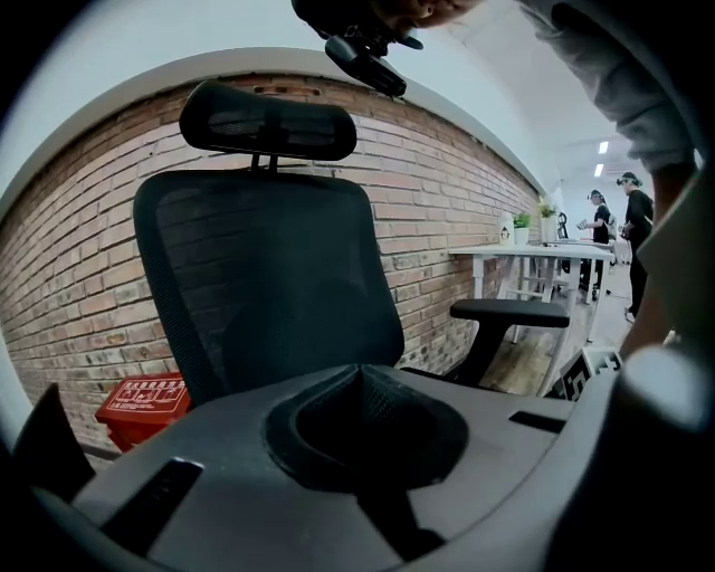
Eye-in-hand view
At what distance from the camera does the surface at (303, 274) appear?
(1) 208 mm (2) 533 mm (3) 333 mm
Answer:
3
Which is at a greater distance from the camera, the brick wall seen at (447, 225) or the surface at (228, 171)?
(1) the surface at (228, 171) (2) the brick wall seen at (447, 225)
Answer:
2
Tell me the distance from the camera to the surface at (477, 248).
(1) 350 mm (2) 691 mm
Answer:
2
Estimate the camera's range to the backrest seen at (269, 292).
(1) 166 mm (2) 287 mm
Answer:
2
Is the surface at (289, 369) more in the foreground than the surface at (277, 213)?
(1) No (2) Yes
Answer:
2
